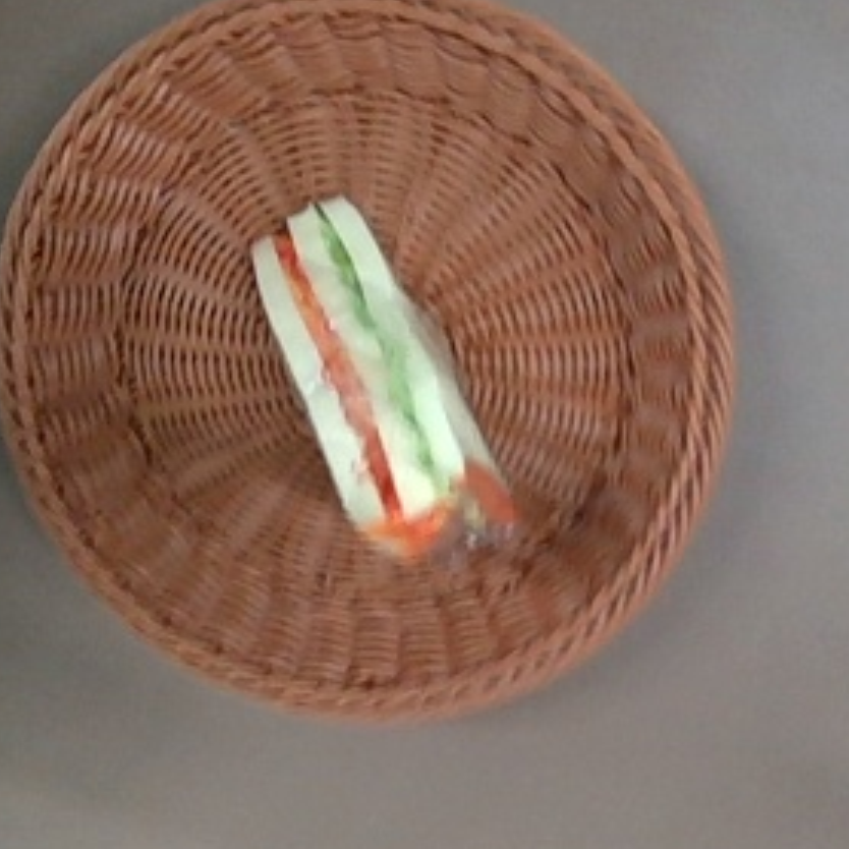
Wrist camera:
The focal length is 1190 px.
Let's figure out how wide the basket @ (551, 224) is. Report lengths in metres. Answer: 0.294 m
From the basket @ (551, 224), how far is the sandwich @ (371, 371), in metres? Answer: 0.115 m
